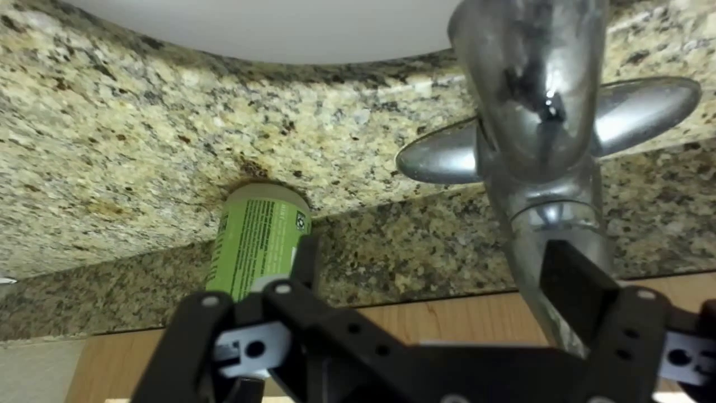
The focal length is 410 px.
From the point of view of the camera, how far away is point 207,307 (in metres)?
0.104

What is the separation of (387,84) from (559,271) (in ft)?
0.410

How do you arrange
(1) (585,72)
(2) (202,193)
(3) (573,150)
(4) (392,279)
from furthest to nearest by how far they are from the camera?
(2) (202,193) → (4) (392,279) → (3) (573,150) → (1) (585,72)

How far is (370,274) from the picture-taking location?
0.290 metres

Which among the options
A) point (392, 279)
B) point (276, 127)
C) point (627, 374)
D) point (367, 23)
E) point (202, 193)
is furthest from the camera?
point (202, 193)

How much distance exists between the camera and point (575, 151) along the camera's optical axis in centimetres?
14.6

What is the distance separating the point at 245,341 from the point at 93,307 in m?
0.382

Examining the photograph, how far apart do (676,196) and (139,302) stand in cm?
42.2

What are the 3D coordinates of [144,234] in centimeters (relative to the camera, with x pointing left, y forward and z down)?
(19.6, 37.8, 2.8)

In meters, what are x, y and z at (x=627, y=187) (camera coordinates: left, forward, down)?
(-0.162, 0.246, -0.010)

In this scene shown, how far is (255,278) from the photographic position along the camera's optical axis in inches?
9.90

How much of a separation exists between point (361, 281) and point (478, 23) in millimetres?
206

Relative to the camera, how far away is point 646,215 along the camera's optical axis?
235 mm

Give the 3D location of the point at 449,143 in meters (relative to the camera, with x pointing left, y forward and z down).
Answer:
(-0.053, 0.238, -0.035)

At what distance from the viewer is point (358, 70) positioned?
8.70 inches

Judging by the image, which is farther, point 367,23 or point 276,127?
point 276,127

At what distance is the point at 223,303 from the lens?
106 mm

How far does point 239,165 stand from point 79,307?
0.277m

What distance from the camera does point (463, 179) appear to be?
0.831ft

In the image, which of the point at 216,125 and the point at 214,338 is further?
the point at 216,125

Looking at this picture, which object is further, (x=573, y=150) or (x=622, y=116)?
(x=622, y=116)

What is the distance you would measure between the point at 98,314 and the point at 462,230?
1.168 ft

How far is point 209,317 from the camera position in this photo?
100 millimetres
